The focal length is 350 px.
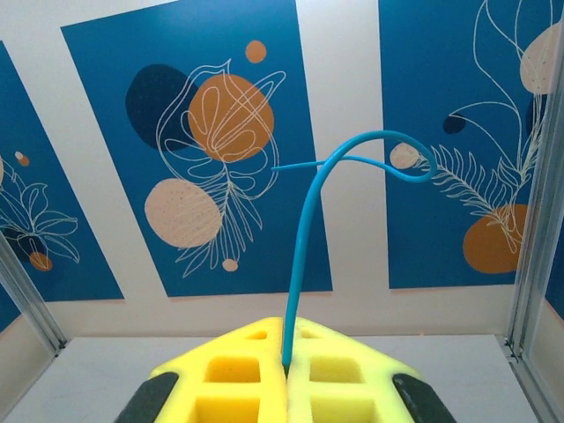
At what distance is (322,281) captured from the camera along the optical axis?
78.0 cm

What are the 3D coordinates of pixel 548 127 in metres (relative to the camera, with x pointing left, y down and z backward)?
(-0.437, -0.137, -0.558)

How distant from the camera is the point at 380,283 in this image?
29.90 inches

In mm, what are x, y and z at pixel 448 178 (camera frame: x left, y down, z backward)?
(-305, -60, -627)

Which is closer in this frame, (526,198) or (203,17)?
(203,17)

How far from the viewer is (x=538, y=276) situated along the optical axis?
0.664m

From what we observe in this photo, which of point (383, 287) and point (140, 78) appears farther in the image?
point (383, 287)

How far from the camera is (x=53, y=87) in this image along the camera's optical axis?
65.1cm

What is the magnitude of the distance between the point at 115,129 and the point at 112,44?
15.5 cm

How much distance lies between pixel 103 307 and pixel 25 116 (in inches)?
19.91

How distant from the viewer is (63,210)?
31.02 inches

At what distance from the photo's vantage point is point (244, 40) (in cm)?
56.6

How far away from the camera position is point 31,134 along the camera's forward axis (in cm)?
70.6

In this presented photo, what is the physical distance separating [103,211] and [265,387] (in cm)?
81.5

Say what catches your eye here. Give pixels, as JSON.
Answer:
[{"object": "thin blue wire", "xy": [304, 238]}]

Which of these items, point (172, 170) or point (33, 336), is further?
point (33, 336)

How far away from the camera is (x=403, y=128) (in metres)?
0.597

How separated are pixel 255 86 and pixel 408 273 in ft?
1.610
